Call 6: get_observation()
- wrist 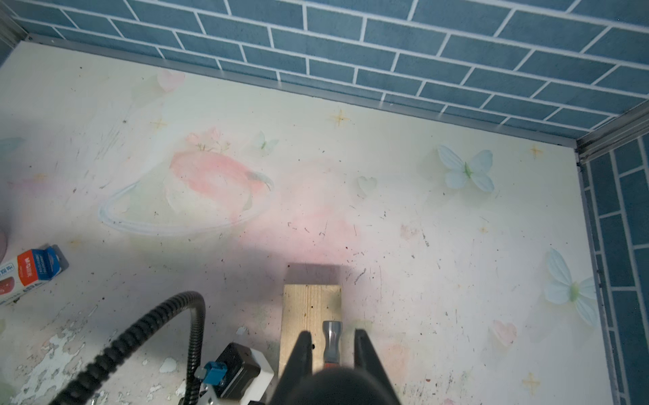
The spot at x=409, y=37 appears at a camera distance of 0.353 meters.
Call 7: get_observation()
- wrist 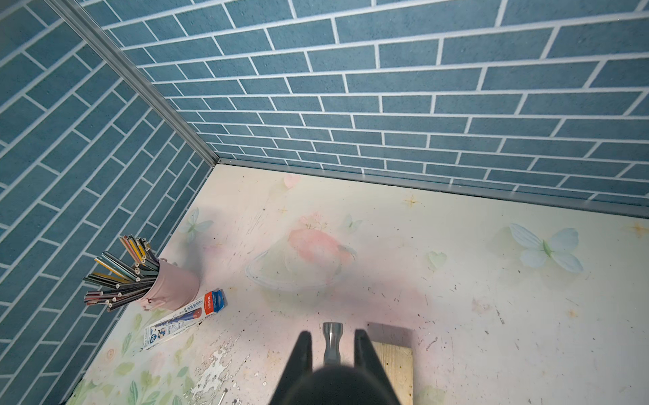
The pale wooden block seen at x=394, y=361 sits 0.370 meters from the camera.
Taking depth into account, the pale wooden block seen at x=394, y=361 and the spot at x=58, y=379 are 0.784 meters apart.
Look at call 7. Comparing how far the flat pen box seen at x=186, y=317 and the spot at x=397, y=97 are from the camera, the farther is the flat pen box seen at x=186, y=317.
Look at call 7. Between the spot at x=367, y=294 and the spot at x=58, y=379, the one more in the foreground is the spot at x=367, y=294.
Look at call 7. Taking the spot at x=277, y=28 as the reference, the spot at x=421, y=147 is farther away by 0.108 meters.
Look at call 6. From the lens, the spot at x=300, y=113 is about 0.441 meters away.
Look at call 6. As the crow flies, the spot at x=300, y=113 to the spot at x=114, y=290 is 0.401 meters.
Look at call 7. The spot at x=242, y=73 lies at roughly 0.485 meters from the camera.
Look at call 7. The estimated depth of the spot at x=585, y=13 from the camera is 0.255 meters.
